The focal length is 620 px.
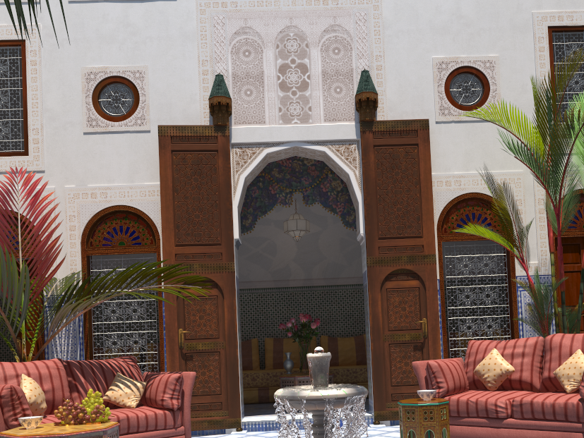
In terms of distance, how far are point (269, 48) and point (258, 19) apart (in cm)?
26

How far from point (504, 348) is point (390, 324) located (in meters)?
1.13

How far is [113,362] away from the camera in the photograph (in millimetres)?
4158

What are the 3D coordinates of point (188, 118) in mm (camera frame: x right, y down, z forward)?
(-852, -819, 5392)

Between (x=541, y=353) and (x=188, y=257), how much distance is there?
2.77m

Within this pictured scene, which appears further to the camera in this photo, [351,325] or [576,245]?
[351,325]

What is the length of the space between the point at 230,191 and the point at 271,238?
2.39m

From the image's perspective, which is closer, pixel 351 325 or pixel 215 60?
pixel 215 60

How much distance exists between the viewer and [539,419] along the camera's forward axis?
135 inches

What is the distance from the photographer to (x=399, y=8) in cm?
559

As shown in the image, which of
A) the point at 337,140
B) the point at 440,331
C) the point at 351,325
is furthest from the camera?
the point at 351,325

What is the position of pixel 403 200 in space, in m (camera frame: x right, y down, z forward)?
(0.92, -0.15, 5.19)

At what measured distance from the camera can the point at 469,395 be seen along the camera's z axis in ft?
12.5

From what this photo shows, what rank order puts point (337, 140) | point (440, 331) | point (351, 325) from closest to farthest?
point (440, 331) → point (337, 140) → point (351, 325)

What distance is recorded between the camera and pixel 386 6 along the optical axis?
5.60 metres

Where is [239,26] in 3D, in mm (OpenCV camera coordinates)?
(-436, -1583, 5547)

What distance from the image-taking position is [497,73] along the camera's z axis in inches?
215

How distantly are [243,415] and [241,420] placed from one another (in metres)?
0.32

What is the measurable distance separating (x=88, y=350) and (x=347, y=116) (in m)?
2.89

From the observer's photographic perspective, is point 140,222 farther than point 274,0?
No

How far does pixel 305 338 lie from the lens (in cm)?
589

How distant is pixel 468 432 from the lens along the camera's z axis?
367cm

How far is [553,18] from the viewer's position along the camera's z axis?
5.57 m
